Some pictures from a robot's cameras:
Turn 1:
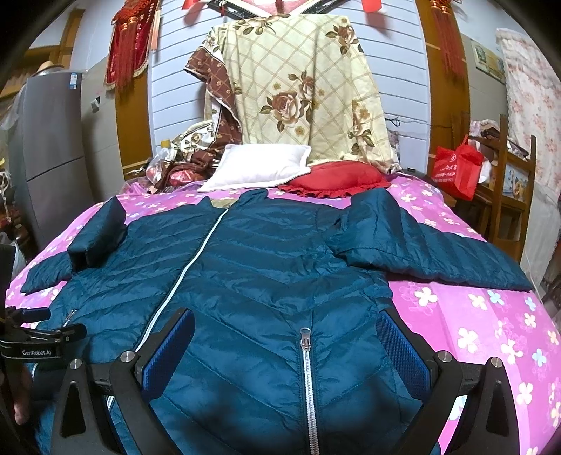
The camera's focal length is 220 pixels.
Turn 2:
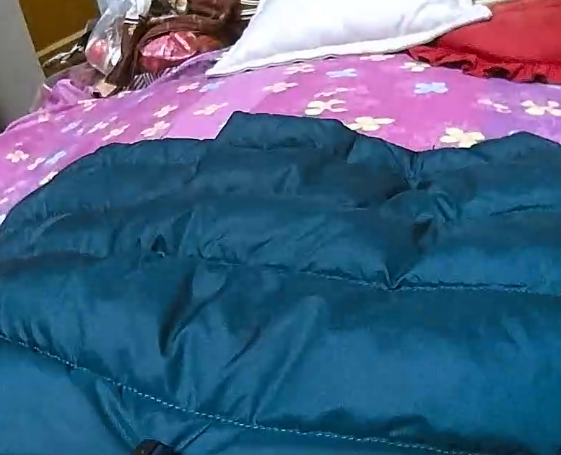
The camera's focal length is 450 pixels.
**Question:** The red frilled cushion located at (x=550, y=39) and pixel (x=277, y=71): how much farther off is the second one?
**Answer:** 5.7 in

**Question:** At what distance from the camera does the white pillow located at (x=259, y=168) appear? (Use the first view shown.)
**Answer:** 30.3 in

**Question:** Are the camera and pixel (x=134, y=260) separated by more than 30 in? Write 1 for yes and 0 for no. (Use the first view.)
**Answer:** 0

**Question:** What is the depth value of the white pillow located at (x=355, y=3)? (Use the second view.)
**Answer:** 24.5 in

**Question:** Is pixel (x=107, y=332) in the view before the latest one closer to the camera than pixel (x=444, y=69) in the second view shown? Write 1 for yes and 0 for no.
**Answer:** 1

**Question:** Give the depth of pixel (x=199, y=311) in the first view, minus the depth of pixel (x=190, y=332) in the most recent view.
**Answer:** 3.5 in

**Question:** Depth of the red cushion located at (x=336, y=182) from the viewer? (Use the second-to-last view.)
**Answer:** 26.2 in

